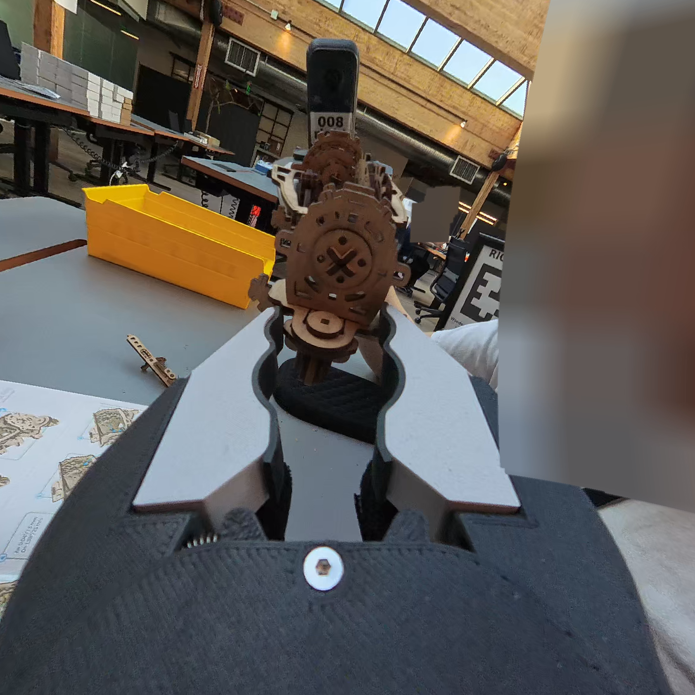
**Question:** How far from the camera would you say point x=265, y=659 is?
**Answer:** 4 cm

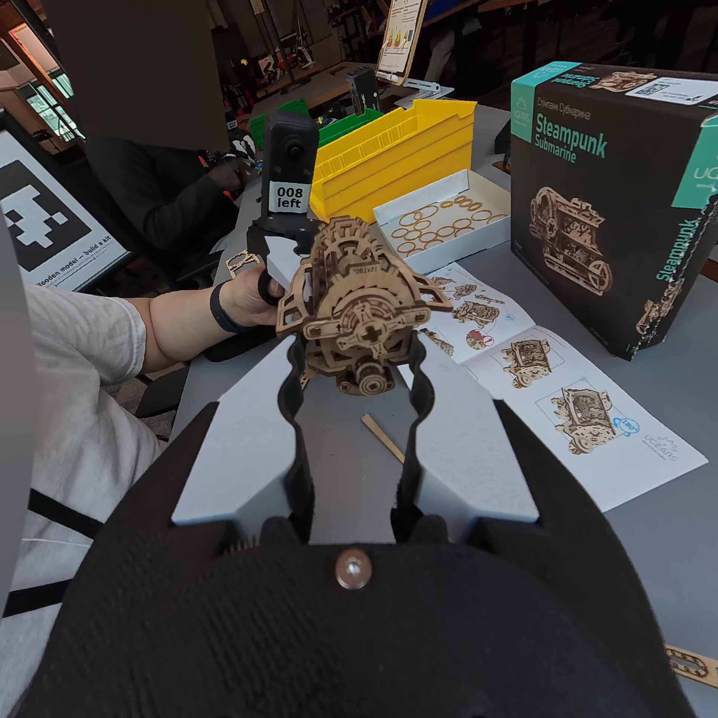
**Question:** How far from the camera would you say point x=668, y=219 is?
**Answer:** 17 cm

